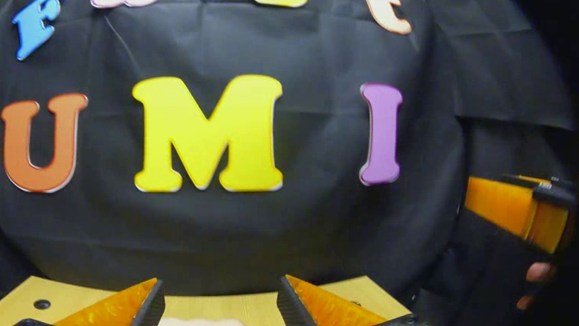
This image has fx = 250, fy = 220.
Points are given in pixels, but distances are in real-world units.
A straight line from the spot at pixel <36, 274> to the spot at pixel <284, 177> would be 81.2 cm long.
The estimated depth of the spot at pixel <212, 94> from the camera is 50.8 cm.
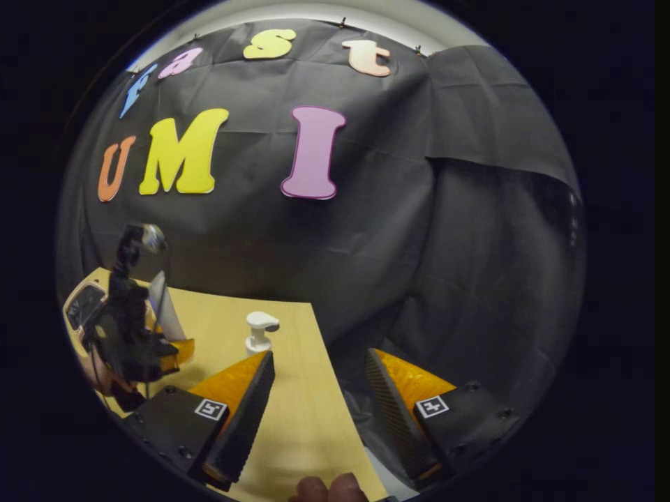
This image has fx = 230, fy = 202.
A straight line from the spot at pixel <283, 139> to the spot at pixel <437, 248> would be 67.1 cm long.
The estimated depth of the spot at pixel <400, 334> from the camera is 89.0 cm.
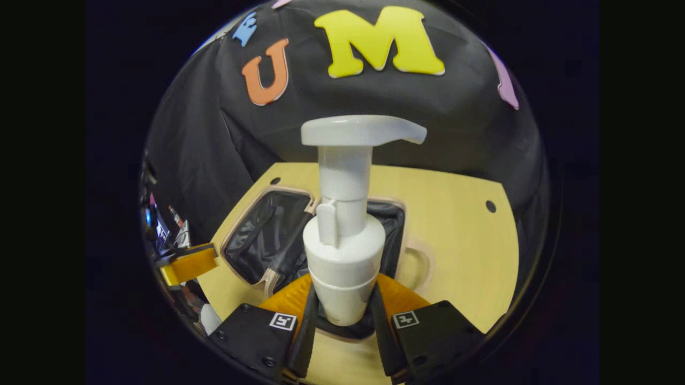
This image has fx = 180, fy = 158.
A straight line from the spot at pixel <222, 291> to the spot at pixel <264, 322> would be 45.4 cm long.
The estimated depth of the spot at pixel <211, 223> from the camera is 104.5 cm.
